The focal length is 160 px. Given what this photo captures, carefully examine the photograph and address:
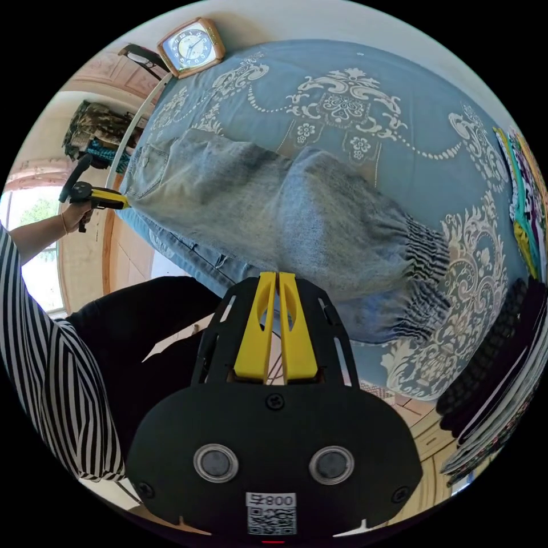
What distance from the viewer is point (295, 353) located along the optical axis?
0.067m

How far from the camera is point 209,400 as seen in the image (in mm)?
43

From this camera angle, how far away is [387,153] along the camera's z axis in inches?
7.73

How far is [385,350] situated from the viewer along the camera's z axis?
9.68 inches

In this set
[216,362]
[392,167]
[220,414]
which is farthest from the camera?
[392,167]

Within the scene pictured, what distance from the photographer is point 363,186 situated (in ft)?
0.677

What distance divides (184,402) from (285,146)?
34.7 centimetres

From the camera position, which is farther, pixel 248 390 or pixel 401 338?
pixel 401 338

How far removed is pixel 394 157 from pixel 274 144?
0.759 ft

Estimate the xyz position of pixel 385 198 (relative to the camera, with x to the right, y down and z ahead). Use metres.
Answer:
(0.184, -0.131, 0.207)

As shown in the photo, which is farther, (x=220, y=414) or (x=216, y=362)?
(x=216, y=362)

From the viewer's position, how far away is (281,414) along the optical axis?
0.041 m

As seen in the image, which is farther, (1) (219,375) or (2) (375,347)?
(2) (375,347)

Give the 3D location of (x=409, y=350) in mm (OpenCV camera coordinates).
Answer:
(268, 143, 228)

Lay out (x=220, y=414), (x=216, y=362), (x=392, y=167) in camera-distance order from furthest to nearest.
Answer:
1. (x=392, y=167)
2. (x=216, y=362)
3. (x=220, y=414)

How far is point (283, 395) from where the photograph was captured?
0.046 meters

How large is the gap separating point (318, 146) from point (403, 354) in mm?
421

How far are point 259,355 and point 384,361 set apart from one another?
32.1 centimetres

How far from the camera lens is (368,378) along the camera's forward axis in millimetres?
266

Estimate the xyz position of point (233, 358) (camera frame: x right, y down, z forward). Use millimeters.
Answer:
(-17, 35, 63)

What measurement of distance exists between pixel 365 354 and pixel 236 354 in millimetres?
298

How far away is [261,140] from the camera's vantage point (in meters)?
0.246

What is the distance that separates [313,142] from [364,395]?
0.335 metres
